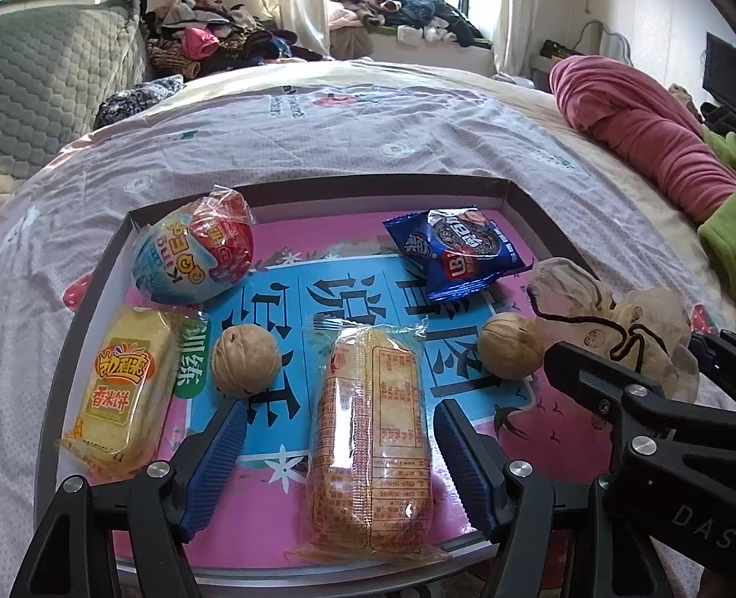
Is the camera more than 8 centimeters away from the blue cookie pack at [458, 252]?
Yes.
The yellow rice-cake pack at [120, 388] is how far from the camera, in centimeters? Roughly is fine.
10 centimeters.
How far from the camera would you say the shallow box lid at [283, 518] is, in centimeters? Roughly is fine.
10 centimeters.
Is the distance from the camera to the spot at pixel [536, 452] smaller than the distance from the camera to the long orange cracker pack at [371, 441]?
No.
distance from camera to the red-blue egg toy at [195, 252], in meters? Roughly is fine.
0.14 meters.
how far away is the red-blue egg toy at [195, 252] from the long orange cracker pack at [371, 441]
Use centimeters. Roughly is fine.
12 centimeters.
